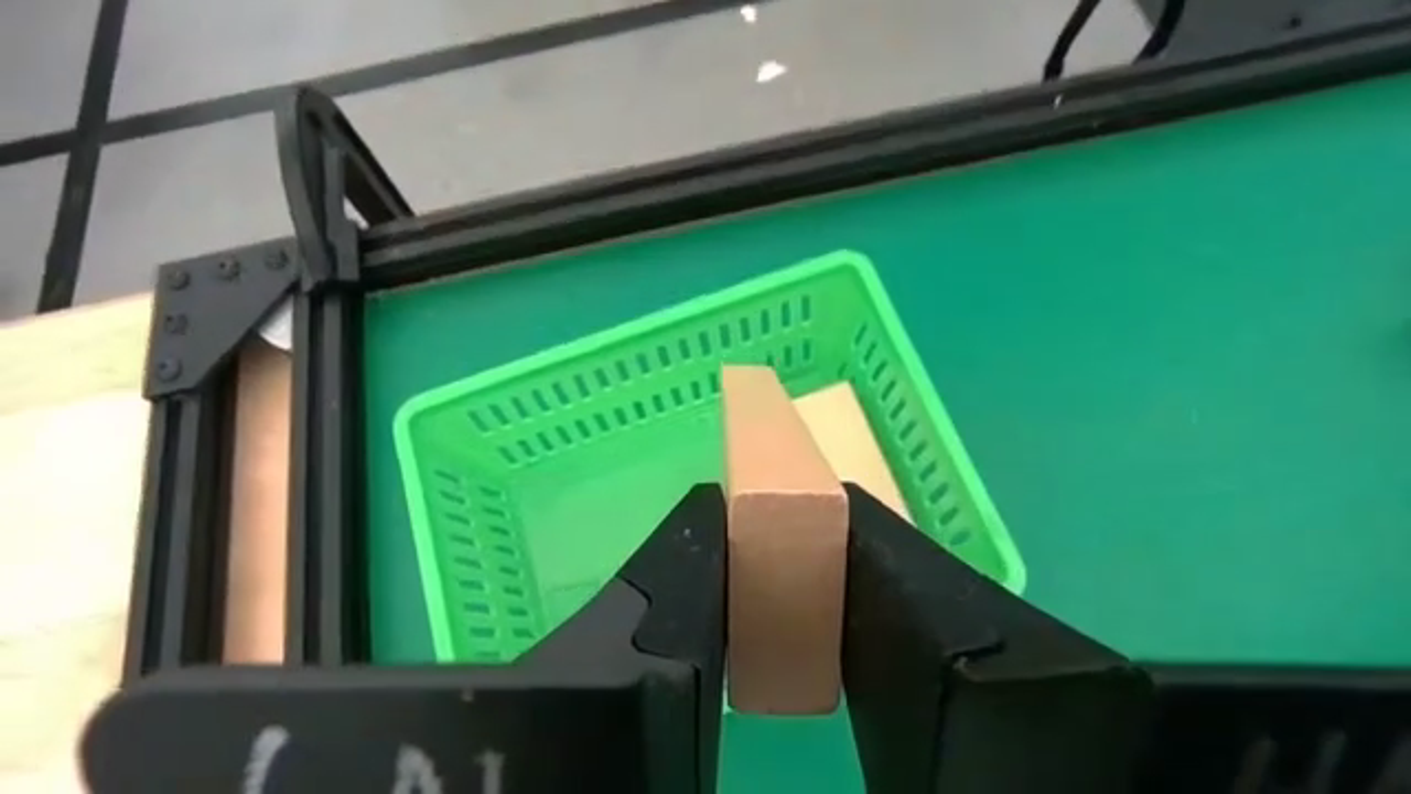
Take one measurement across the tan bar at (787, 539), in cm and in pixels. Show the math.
True size ≈ 1.5 cm
Endpoints: (727, 541), (846, 539)
Size in the image = sqrt((846 - 727)^2 + (541 - 539)^2) = 119 px
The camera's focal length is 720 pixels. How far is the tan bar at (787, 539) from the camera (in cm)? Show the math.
Depth = focal length * true size / size in the image = 720 * 1.5 / 119 = 9.1 cm
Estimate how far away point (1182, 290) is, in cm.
26.9
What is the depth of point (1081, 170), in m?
0.29
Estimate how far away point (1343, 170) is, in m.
0.28
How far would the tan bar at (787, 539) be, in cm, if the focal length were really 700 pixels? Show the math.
Depth = focal length * true size / size in the image = 700 * 1.5 / 119 = 8.8 cm
